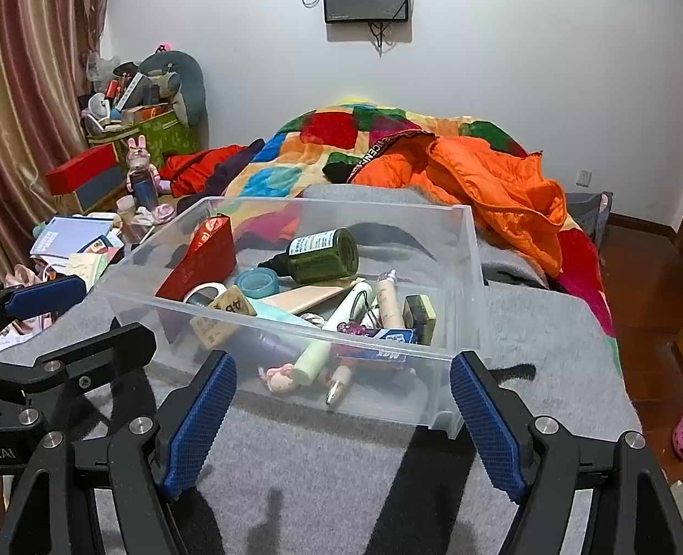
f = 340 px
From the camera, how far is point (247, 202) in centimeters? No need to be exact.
roughly 31 cm
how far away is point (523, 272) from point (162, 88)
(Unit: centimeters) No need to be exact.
roughly 194 cm
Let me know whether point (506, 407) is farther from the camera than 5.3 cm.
yes
